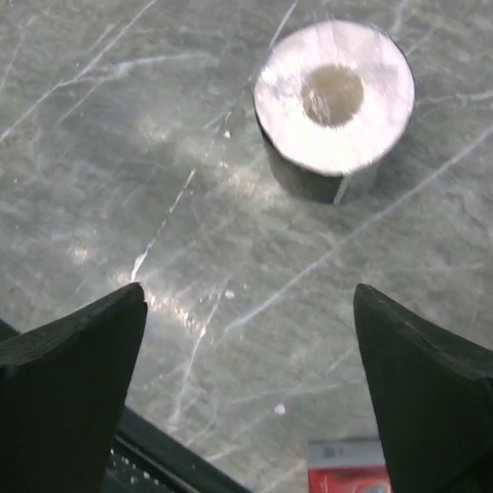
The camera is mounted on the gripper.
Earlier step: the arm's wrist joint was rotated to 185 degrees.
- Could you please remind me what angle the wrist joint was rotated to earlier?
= It was 185 degrees.
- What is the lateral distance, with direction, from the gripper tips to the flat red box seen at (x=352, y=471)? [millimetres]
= 71 to the right
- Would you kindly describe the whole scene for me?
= The view looks down on a grey surface with white marble-like veins, with two dark gripper fingers reaching in from the sides. A roll with a pale top and a hollow core stands near the top of the photo. Part of a red and grey item shows at the bottom, and a black object lies at the lower left.
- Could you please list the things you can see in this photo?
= I can see a wrapped roll with a hollow core, part of a red and grey item, a black object at the lower left, two dark gripper fingers and a grey marbled surface.
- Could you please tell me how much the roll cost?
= I'm sorry, but I can't tell the roll's price from the photo.
